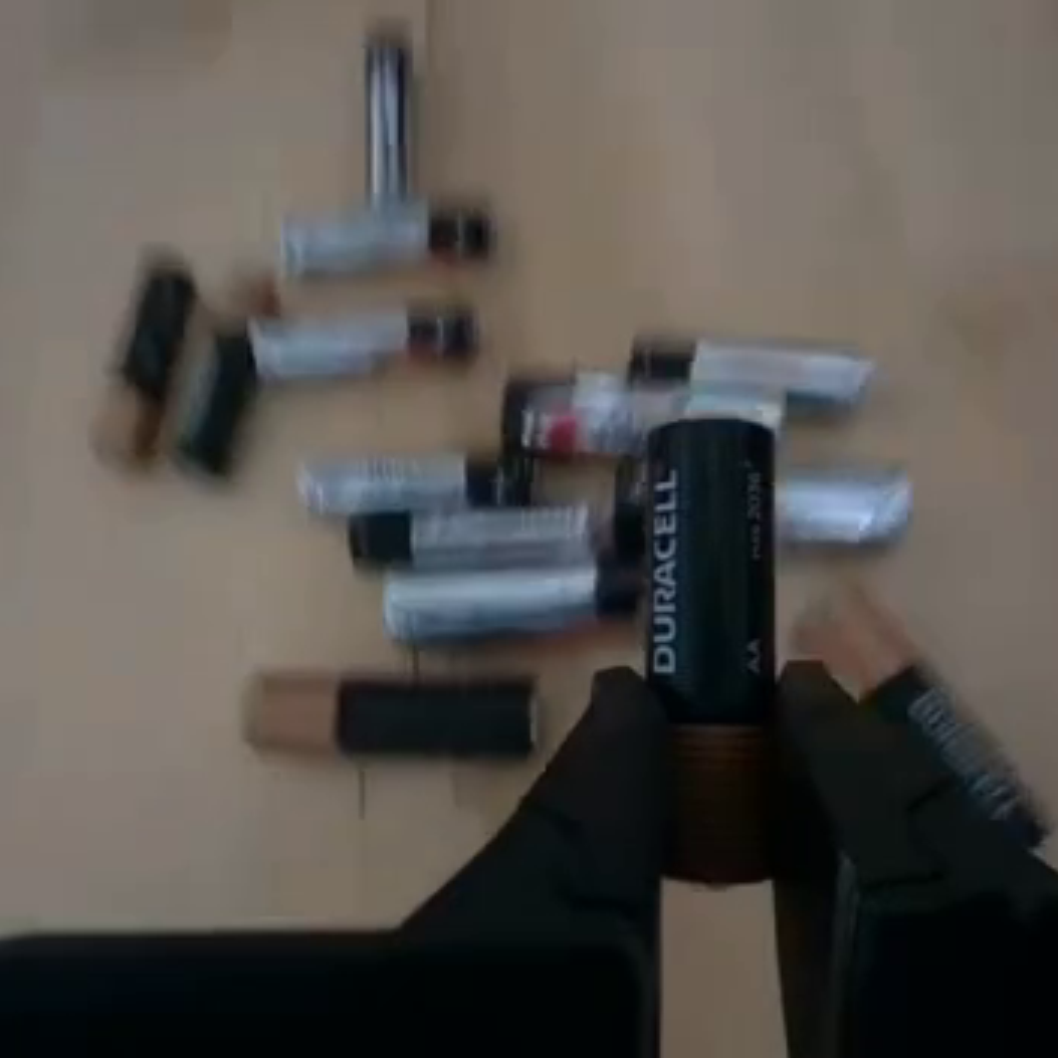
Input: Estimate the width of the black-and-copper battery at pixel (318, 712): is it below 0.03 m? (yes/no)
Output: Yes
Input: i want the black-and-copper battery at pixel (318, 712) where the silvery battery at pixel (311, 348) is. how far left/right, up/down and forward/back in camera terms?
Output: 0.008 m left, then 0.066 m up, then 0.025 m forward
